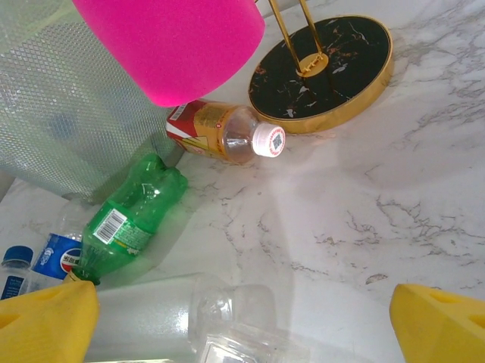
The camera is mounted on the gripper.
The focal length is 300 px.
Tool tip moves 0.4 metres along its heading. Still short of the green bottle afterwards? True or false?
false

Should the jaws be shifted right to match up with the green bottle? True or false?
false

